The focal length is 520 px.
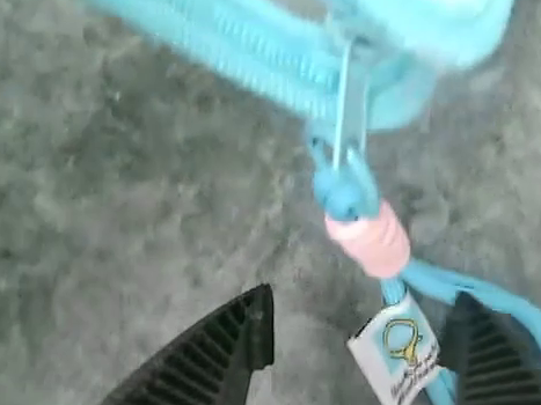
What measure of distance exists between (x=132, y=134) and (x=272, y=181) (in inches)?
1.74

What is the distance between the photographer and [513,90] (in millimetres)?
169

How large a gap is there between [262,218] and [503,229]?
0.258 ft

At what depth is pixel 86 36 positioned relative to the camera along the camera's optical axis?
0.166 m

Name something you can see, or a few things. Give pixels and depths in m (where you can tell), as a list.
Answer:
- pink bead (370,237): 0.126 m
- slider (348,71)
- small tag (396,352): 0.148 m

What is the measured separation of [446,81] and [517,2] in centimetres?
3.7

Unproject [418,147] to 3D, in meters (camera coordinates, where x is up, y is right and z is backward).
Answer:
(0.018, 0.048, -0.167)

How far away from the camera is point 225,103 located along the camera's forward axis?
0.543 feet

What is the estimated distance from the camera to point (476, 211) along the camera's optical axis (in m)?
0.165

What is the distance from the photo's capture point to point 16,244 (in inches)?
6.26

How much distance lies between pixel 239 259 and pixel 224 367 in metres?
0.063

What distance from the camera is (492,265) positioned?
164mm

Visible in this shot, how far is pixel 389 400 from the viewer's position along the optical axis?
14.8 cm

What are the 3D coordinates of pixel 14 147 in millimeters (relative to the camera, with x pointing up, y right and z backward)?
(16, -74, -161)

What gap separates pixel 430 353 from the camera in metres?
0.151
